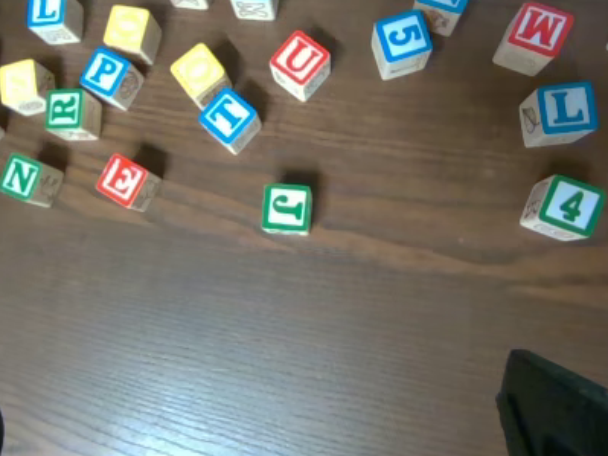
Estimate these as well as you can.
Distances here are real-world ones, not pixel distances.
Query: Can you measure the spot at pixel (224, 439) to the spot at pixel (456, 261)? A rough figure will do. Tell me briefly.
Result: Looks like 198 mm.
Query: Can you measure the spot at pixel (284, 350) to the spot at pixel (209, 325)? A rough figure will do. Tell me briefly.
Result: Looks like 55 mm.
Query: Can you measure the spot at pixel (176, 353) to the spot at pixel (76, 141)? A rough figure will do. Tell me briefly.
Result: Looks like 181 mm.
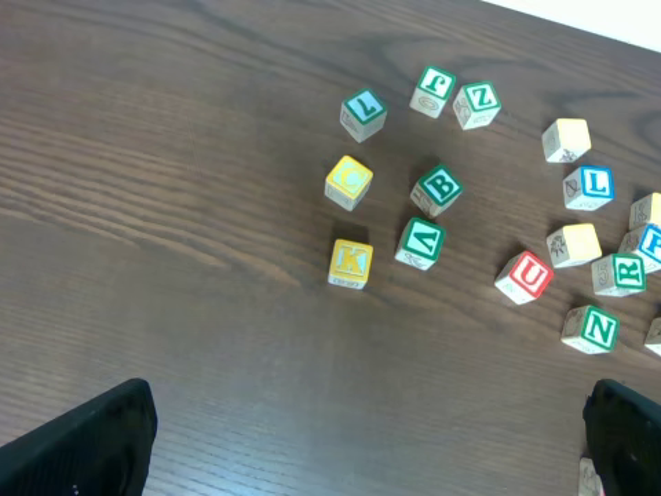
Query: Can you measure the spot at pixel (266, 61) to the spot at pixel (544, 387)? A rough figure will do. Tell me briefly.
Result: Looks like 387 mm.
Query: Can you measure the spot at pixel (66, 93) to the spot at pixel (617, 334)? A rough figure will do. Tell me briefly.
Result: Looks like 531 mm.
Query: Can you measure the spot at pixel (343, 411) to the spot at pixel (339, 142)? A rough figure will do. Tell me briefly.
Result: Looks like 233 mm.
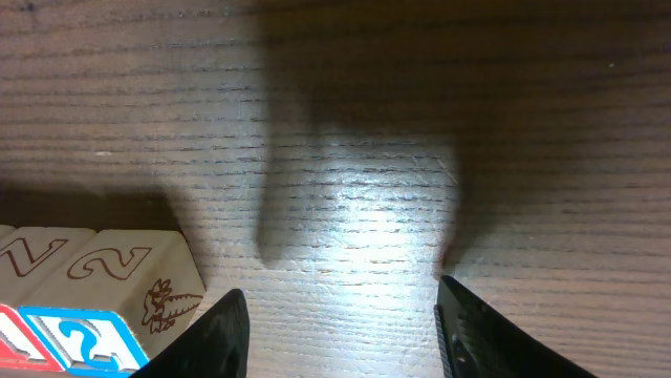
Query: Can you measure the spot at pixel (325, 79) to the spot at pixel (646, 289)? A rough figure will do. Tell me briefly.
Result: Looks like 102 mm.
Query: Can you measure the spot at pixel (83, 108) to the spot at pixel (123, 104)? A rough figure will do. Tell me briefly.
Result: Looks like 12 mm.
Query: Can you measure the spot at pixel (144, 165) to the spot at pixel (510, 355)? A rough figure will do. Tell me briefly.
Result: Looks like 94 mm.
